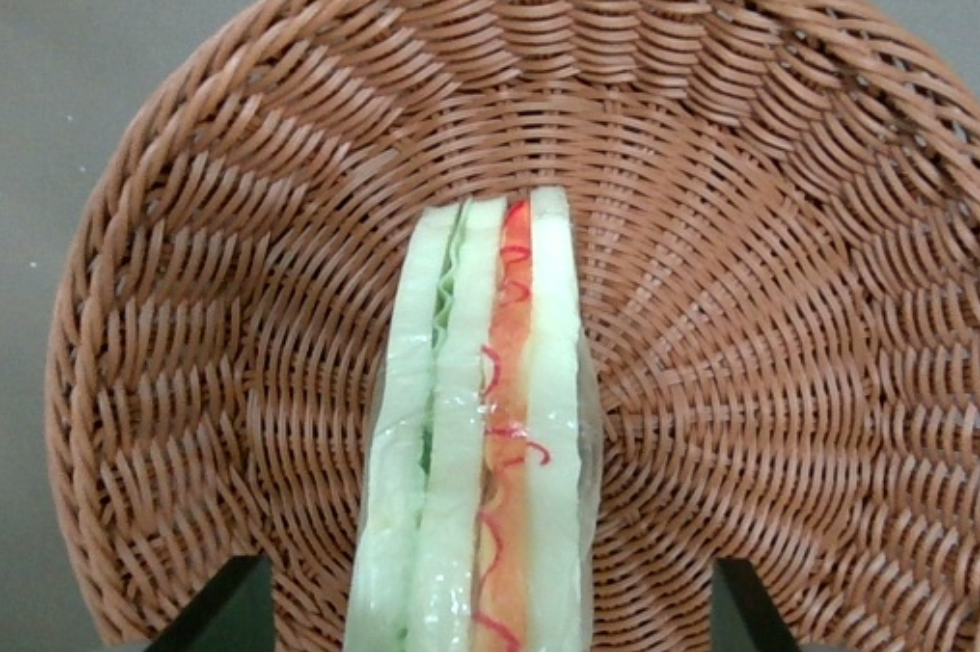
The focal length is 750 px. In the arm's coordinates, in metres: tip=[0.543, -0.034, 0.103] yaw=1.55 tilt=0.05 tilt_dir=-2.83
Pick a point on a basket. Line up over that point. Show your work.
Basket: pixel (828, 309)
Going straight down, the gripper lands at: (497, 569)
Offset right in the image ~ 0.101 m
Offset up in the image ~ 0.048 m
Image right, in the arm's axes = (cos(yaw), sin(yaw)) = (cos(1.55), sin(1.55)) = (0.021, 1.000)
Image up, in the arm's axes = (-sin(yaw), cos(yaw)) = (-1.000, 0.021)
Move = offset right * image right + offset up * image up = 0.101 * (0.021, 1.000) + 0.048 * (-1.000, 0.021) = (-0.046, 0.102) m
New position = tip + move = (0.543, -0.034) + (-0.046, 0.102) = (0.497, 0.068) m
Length of the move = sqrt((-0.046)**2 + 0.102**2) = 0.112 m
Lined up already (within 0.02 m)? 0.112 >= 0.02, so no
